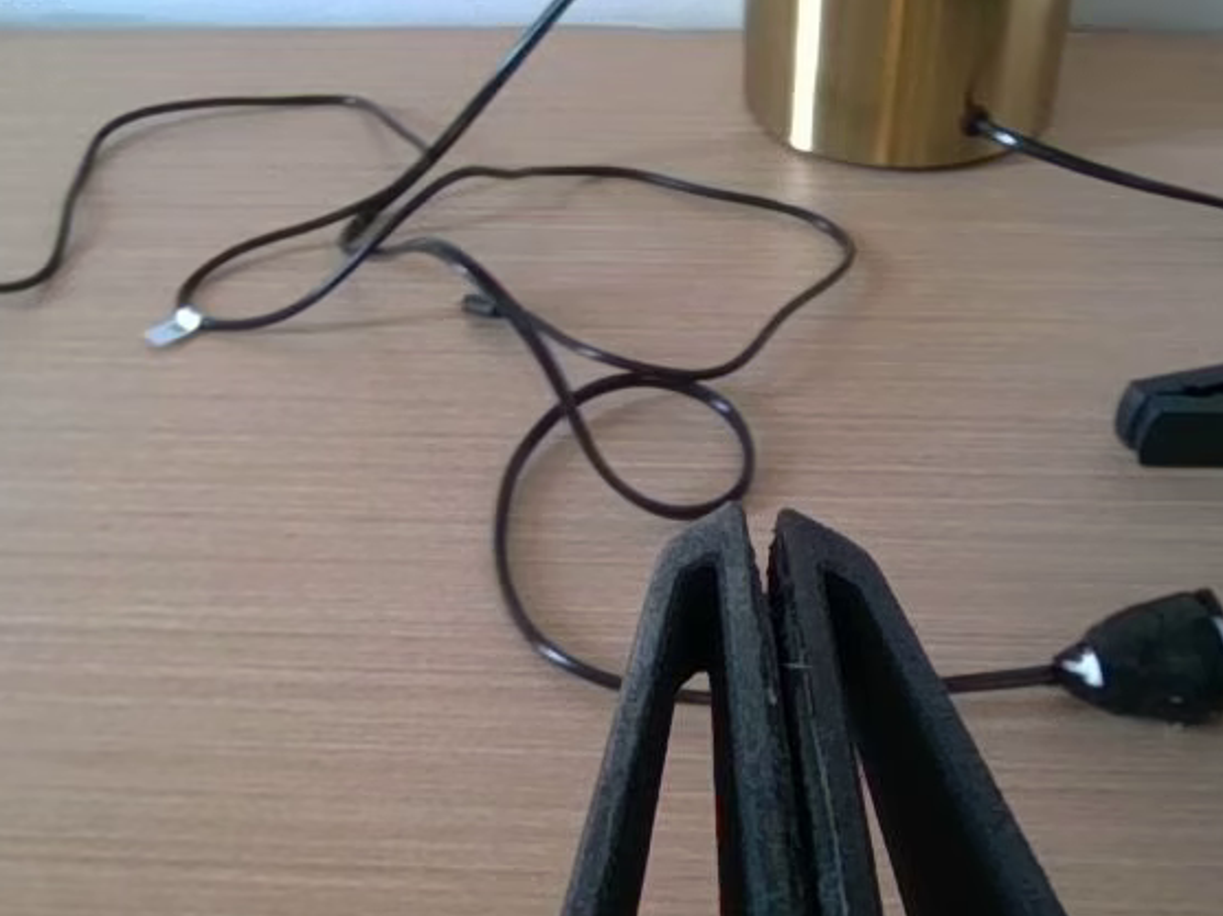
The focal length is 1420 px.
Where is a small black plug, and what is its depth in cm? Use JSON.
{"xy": [1158, 664], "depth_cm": 32.4}
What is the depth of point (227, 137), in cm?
53.1
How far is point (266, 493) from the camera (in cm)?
39.6
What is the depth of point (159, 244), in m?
0.48
